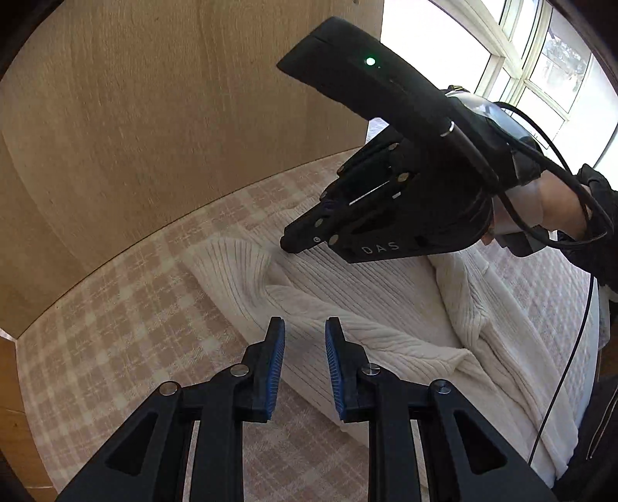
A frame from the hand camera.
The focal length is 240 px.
Q: From the viewpoint of this shot, is the tall wooden panel near (174, 116) under 0.3 metres away? True or false?
A: True.
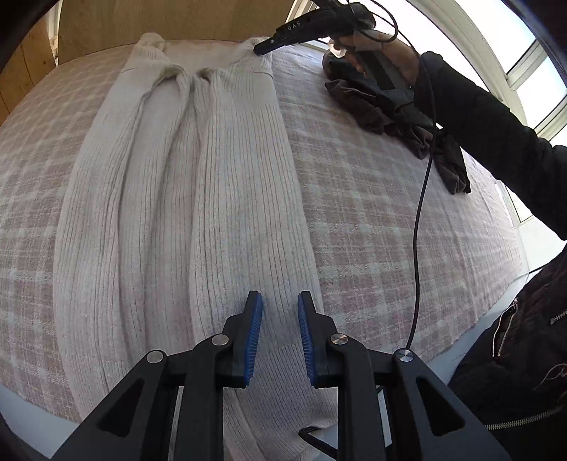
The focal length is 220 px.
Q: From the viewpoint of this shot, is the sweater near (198, 184) under 0.3 metres away? True or false?
A: True.
